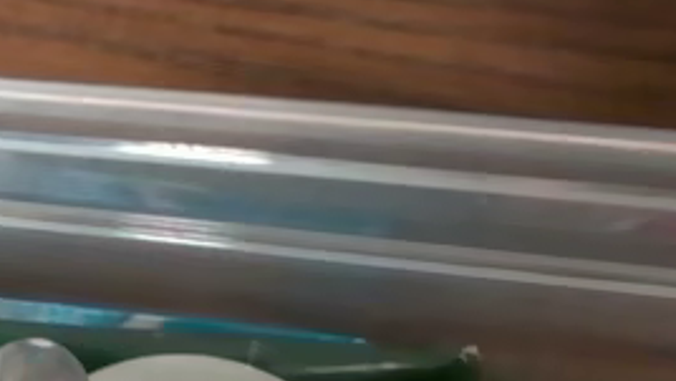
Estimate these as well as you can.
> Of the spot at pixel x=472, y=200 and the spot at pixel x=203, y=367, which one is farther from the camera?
the spot at pixel x=472, y=200
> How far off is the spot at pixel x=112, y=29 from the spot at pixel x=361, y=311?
0.08 m
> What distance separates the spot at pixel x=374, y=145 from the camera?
0.16 m
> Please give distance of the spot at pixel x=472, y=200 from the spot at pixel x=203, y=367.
0.08 m
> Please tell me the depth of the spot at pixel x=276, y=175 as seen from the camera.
0.16 m
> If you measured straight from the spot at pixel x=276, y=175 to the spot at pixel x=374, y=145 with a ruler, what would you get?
0.02 m
